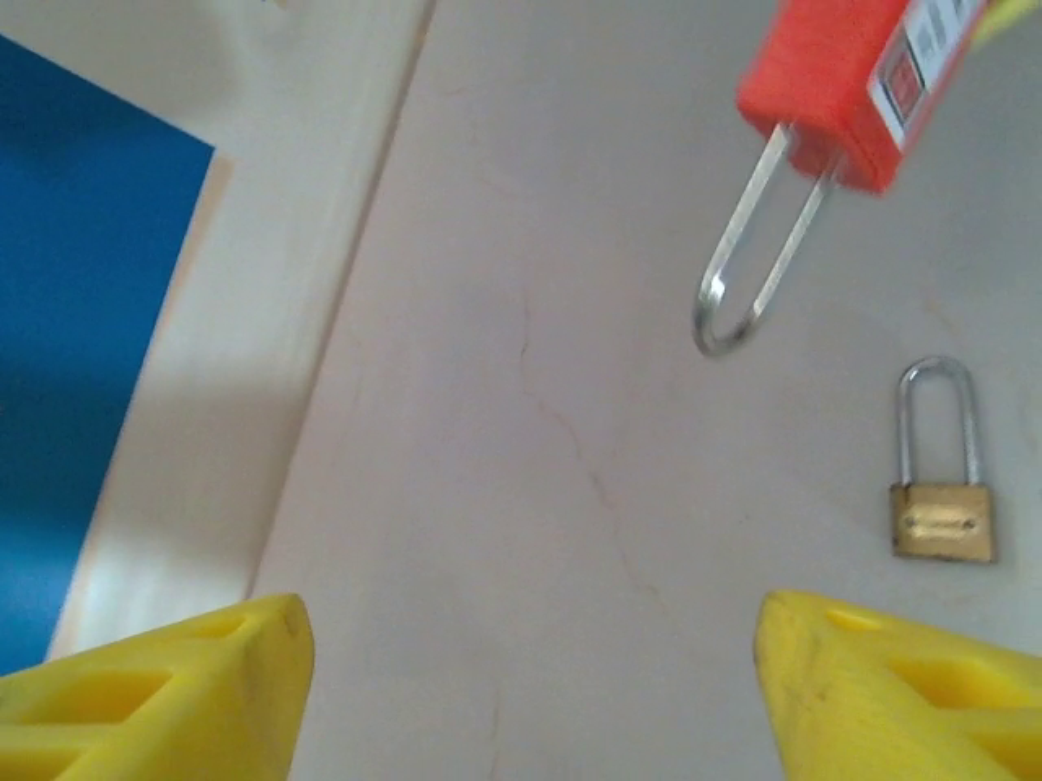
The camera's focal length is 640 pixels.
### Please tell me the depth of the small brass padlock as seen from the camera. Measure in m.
0.213

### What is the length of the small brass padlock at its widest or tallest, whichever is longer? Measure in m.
0.074

